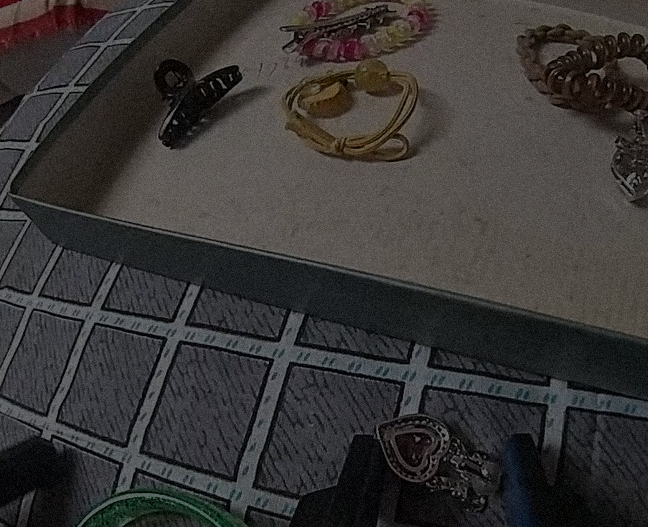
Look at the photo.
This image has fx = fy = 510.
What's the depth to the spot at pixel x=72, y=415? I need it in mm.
151 millimeters

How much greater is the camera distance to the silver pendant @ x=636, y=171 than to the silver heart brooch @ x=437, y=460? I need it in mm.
31 millimeters

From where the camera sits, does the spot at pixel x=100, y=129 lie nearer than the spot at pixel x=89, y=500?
no

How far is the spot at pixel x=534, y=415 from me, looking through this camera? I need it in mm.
120 millimeters

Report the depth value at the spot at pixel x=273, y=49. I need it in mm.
233 millimeters

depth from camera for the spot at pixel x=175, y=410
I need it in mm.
144 millimeters

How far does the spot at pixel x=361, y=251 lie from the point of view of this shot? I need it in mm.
156 millimeters

